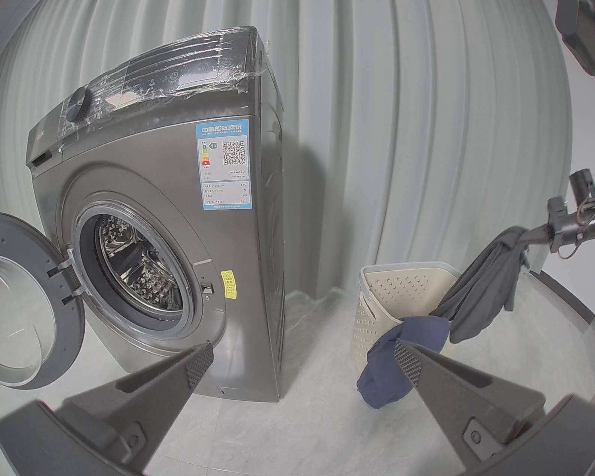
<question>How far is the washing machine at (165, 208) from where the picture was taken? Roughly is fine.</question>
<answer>I'd say 249 mm.</answer>
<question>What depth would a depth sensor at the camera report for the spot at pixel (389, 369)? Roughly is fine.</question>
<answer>Close to 354 mm.</answer>
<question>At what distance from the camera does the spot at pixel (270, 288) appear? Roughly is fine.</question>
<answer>I'd say 336 mm.</answer>
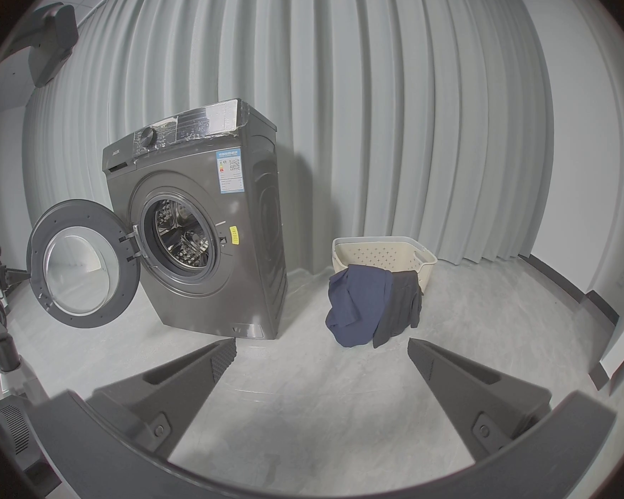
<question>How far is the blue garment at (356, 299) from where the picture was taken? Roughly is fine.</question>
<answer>I'd say 574 mm.</answer>
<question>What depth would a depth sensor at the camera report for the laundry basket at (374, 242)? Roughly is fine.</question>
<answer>Close to 803 mm.</answer>
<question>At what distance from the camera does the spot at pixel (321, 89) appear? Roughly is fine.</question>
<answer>I'd say 730 mm.</answer>
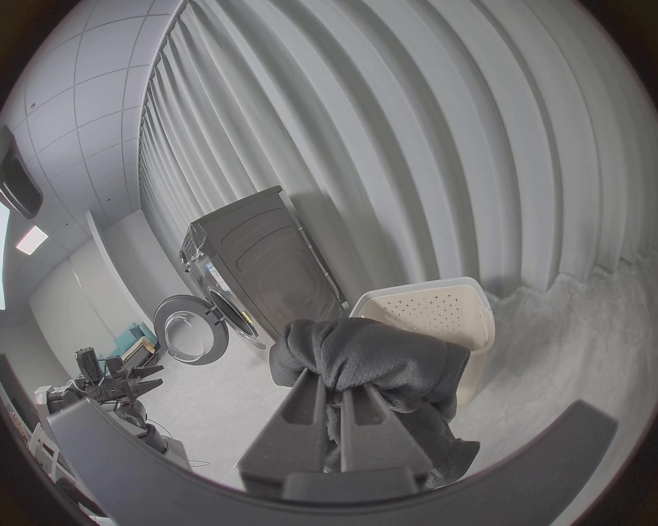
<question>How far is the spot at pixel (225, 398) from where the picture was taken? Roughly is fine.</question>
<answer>I'd say 856 mm.</answer>
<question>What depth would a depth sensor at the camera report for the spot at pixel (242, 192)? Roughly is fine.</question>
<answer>Close to 1002 mm.</answer>
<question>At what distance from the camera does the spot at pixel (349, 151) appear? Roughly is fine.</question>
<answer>I'd say 684 mm.</answer>
